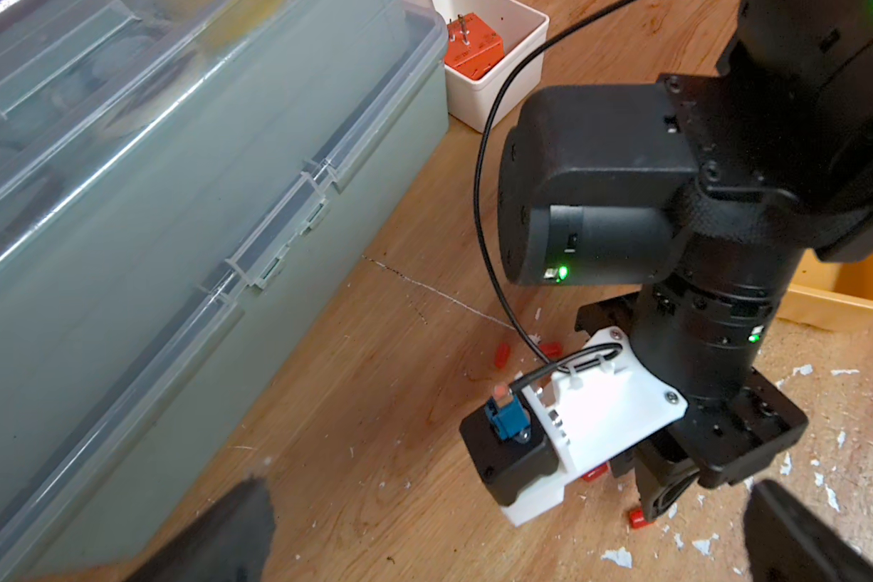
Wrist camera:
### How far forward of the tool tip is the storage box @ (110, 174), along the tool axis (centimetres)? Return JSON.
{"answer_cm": 14.9}

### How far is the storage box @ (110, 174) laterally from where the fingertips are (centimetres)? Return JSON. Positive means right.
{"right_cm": -18.3}

